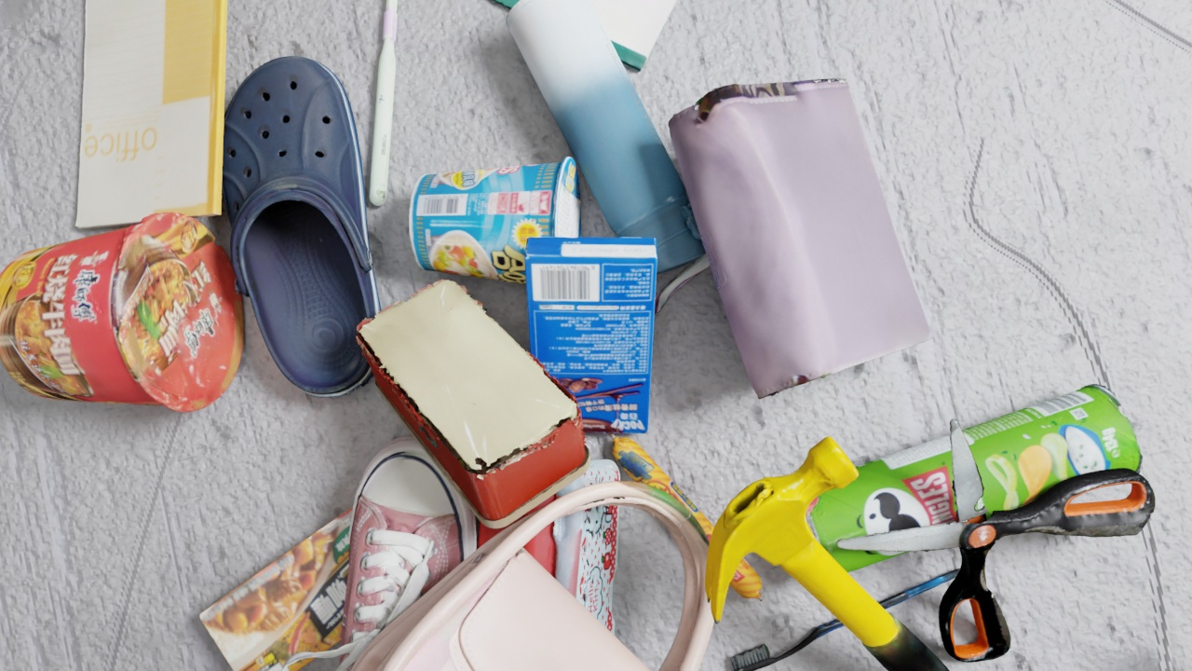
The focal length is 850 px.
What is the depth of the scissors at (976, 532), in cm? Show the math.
Edges: (1132, 470), (951, 656)
Physical size across the line of sight ≈ 17.4 cm
Size in the image = √((1132 - 951)² + (656 - 470)²) = 260 px
Depth = focal length × physical size / size in the image = 850 × 17.4 / 260 = 56.9 cm
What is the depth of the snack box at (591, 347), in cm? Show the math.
Edges: (591, 236), (591, 431)
Physical size across the line of sight ≈ 13.5 cm
Size in the image = 431 - 236 = 195 px
Depth = focal length × physical size / size in the image = 850 × 13.5 / 195 = 58.8 cm
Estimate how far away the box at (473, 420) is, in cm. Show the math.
Edges: (396, 304), (548, 499)
Physical size across the line of sight ≈ 16.4 cm
Size in the image = √((548 - 396)² + (499 - 304)²) = 247 px
Depth = focal length × physical size / size in the image = 850 × 16.4 / 247 = 56.4 cm
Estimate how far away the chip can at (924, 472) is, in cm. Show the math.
Edges: (815, 533), (1129, 421)
Physical size across the line of sight ≈ 23.7 cm
Size in the image = √((1129 - 815)² + (533 - 421)²) = 333 px
Depth = focal length × physical size / size in the image = 850 × 23.7 / 333 = 60.5 cm
